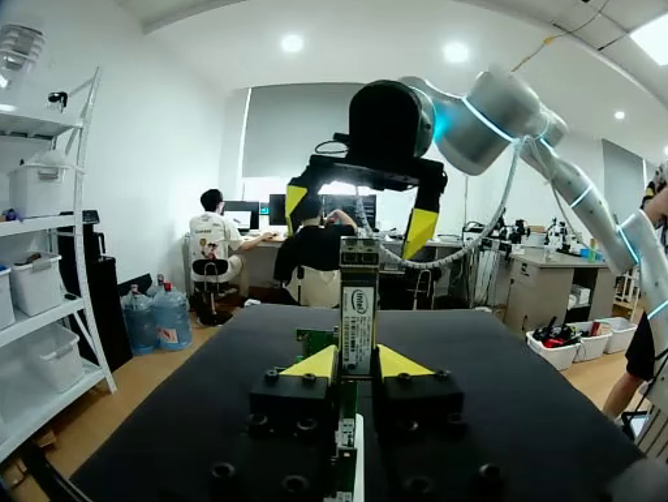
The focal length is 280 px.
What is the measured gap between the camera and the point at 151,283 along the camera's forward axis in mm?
2076

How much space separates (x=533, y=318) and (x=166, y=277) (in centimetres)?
318.9

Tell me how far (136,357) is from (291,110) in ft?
9.790

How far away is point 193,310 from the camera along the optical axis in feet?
8.130

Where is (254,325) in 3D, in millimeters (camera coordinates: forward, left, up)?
(608, 187, -173)

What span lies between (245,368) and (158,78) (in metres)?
2.658

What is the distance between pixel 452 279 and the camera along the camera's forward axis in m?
2.672

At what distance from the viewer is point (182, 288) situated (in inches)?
104.00

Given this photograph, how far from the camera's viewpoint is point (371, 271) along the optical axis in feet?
0.387

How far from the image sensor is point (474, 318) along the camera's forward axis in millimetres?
641

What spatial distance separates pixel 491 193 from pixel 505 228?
3.659 feet

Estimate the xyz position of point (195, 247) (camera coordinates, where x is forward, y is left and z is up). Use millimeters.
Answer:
(2190, 1213, 28)

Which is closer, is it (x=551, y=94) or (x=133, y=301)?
(x=133, y=301)

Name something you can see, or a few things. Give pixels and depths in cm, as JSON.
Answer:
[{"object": "optical module", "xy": [356, 304], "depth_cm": 11.8}]

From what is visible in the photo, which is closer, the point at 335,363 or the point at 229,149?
the point at 335,363

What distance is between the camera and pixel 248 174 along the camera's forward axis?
3143 mm

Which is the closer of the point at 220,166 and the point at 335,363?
the point at 335,363

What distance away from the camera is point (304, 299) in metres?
1.948
